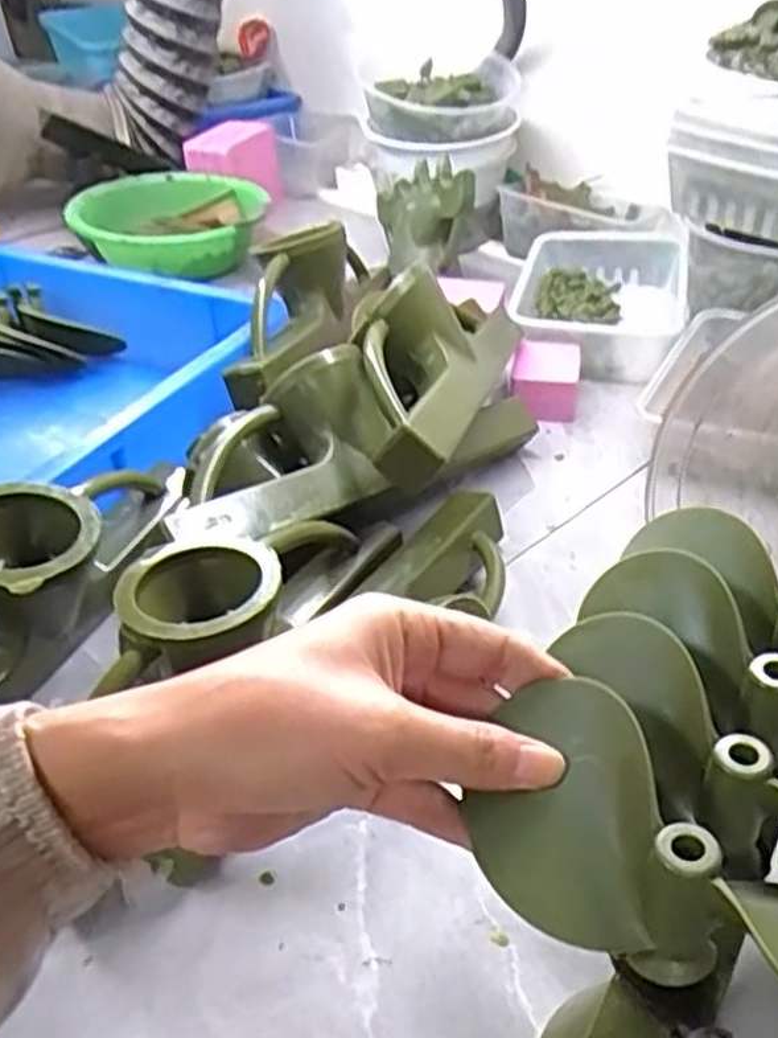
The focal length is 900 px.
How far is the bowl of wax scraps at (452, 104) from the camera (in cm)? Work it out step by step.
Opposite edges: (367, 123), (520, 86)
Real span ≈ 16.2 cm
Span in pixels = sqrt((520 - 367)^2 + (123 - 86)^2) = 157 px
Depth = focal length * real span / span in pixels = 900 * 16.2 / 157 = 92.9 cm
